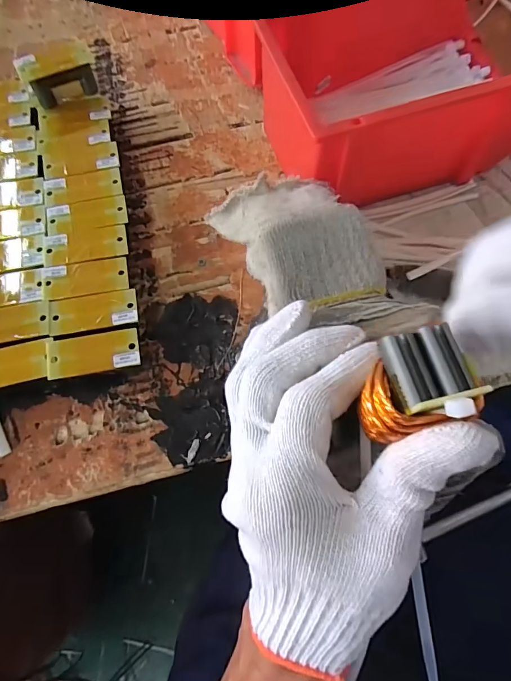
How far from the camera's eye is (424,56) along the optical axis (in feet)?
1.428

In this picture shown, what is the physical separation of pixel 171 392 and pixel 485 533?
424 millimetres

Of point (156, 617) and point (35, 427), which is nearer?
point (35, 427)

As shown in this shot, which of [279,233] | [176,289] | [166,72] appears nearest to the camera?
[279,233]

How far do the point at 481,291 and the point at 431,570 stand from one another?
463 millimetres

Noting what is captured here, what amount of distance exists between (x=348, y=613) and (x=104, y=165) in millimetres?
400

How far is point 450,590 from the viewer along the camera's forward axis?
493 millimetres

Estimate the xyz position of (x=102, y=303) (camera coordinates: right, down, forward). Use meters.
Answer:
(-0.127, -0.031, 0.341)

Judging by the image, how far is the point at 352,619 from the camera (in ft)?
0.567

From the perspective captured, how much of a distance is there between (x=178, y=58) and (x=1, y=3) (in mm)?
252

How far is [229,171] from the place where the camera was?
1.421 feet

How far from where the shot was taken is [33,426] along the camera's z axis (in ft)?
1.113

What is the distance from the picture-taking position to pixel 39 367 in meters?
0.319

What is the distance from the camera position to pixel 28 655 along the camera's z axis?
2.310 ft

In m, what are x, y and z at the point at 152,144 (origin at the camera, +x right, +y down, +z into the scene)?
(-0.113, -0.215, 0.449)

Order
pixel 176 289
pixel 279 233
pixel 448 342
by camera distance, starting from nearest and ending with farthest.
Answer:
pixel 448 342
pixel 279 233
pixel 176 289

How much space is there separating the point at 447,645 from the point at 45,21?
90.2cm

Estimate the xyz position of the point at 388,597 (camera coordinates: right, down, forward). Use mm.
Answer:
(56, 108, 173)

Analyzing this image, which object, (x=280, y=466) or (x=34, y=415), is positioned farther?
(x=34, y=415)

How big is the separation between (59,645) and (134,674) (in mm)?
236

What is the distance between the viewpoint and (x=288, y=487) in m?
0.166

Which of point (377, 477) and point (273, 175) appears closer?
point (377, 477)

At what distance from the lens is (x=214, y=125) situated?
0.456 metres
